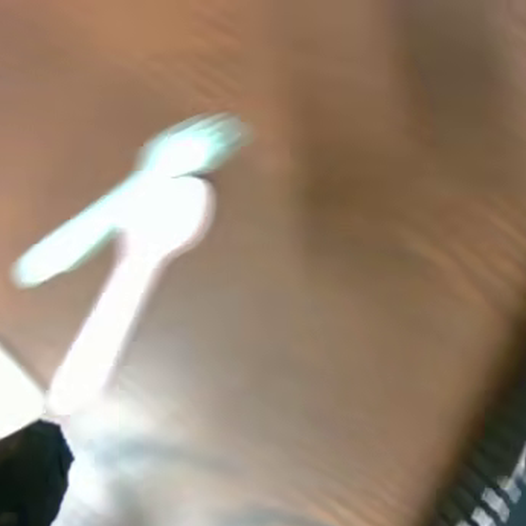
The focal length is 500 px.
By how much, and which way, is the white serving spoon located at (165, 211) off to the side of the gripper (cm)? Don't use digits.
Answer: Eight centimetres left
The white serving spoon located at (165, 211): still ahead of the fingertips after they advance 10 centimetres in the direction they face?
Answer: Yes
